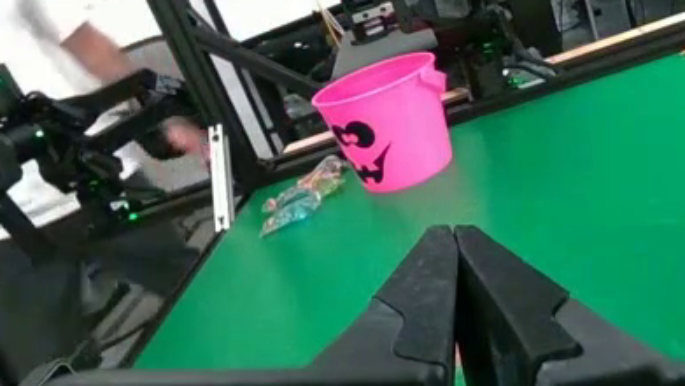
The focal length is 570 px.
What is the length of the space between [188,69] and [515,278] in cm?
74.2

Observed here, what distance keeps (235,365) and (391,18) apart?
360 millimetres

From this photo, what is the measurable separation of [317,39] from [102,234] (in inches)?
102.66

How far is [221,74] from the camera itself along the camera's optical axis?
0.793m

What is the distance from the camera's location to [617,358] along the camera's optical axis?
0.058 metres

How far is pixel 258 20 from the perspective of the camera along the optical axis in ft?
10.827

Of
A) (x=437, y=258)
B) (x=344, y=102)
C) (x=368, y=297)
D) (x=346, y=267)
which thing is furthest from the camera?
(x=344, y=102)

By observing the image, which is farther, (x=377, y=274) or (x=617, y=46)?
(x=617, y=46)

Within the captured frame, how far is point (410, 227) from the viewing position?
1.763ft

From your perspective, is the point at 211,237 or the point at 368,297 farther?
the point at 211,237

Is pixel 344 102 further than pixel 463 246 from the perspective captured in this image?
Yes

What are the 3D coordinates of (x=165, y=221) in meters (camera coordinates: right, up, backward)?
(-0.260, -0.041, -0.890)

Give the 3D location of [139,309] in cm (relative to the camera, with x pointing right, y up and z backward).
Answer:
(-21.0, -12.0, -63.3)

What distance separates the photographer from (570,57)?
783 millimetres

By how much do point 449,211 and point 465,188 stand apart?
4.2cm

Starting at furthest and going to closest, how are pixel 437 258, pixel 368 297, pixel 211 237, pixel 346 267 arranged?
pixel 211 237 > pixel 346 267 > pixel 368 297 > pixel 437 258

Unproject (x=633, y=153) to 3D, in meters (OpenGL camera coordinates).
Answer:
(0.263, 0.035, -0.489)

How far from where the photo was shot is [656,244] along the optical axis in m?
0.369

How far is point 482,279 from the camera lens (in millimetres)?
81

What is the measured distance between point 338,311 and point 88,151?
55.7 cm

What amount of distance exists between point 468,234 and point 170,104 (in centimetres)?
77.9

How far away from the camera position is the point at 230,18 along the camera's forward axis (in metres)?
3.296

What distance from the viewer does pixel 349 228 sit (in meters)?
0.593
